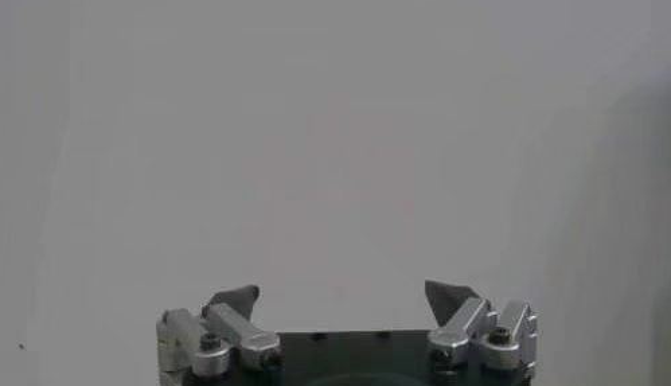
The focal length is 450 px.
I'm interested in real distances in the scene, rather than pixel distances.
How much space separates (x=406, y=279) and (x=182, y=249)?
0.794ft

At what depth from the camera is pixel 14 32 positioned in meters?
0.458

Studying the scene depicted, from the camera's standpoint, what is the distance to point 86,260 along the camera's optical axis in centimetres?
45.8

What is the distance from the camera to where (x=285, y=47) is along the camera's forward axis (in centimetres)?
48.4

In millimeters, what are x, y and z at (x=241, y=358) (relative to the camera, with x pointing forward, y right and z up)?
(148, -31, -55)

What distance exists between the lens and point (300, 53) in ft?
1.591

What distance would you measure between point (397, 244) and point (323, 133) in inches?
5.67

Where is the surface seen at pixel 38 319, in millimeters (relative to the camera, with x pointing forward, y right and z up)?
(452, -305, -130)

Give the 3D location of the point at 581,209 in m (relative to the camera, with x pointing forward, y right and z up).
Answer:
(0.509, 0.282, -0.018)

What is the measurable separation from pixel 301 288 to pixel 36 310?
0.272m

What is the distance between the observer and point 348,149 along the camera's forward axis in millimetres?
486

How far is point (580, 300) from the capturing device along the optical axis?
0.503 m

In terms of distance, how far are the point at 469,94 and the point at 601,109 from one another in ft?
0.528

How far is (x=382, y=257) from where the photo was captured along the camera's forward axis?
484 mm

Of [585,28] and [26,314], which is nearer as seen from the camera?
[26,314]

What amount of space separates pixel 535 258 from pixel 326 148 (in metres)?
0.265

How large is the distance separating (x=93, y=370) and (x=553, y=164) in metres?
0.546

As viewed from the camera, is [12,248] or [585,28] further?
[585,28]

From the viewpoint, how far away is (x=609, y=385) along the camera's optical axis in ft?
1.643

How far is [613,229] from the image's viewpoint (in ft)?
1.679
